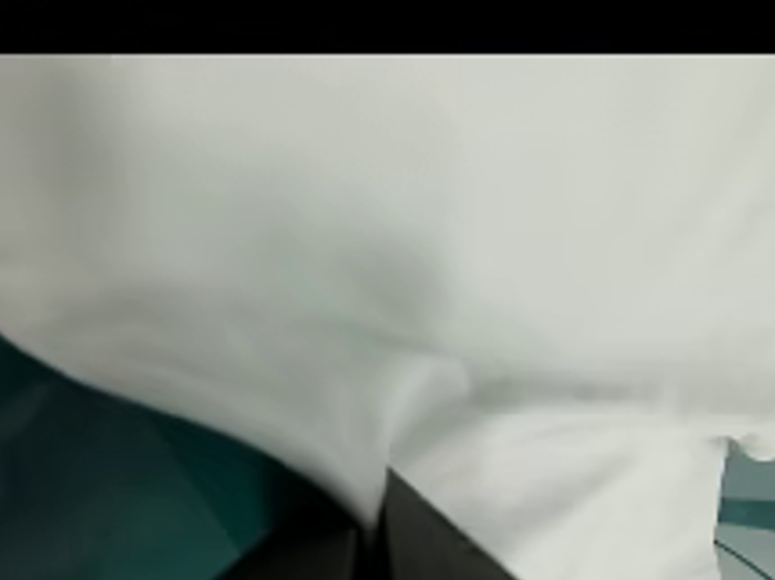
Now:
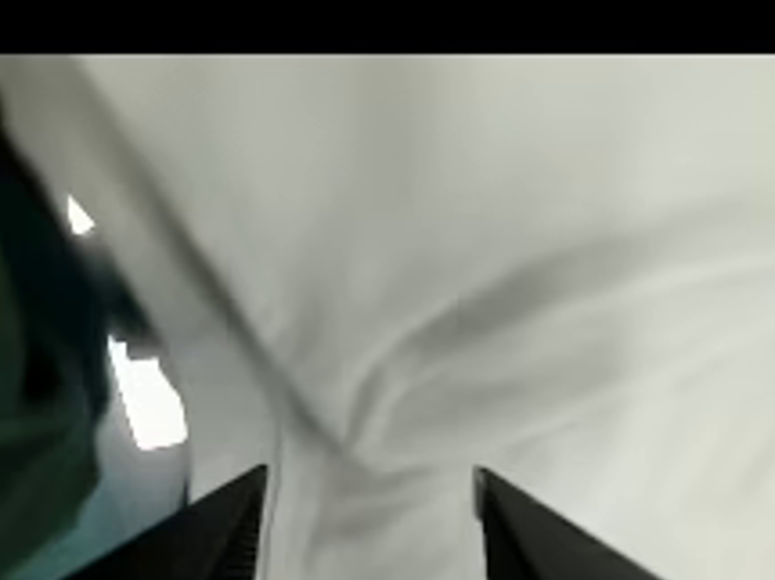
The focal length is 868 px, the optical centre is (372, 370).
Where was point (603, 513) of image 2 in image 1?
out of view
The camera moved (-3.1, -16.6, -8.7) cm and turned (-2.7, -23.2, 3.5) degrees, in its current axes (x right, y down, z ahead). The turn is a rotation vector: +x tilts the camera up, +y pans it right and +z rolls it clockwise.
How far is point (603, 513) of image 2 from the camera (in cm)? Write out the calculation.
Match in image 1: out of view, so can't triangulate
Estimated depth ≈ 28.3 cm
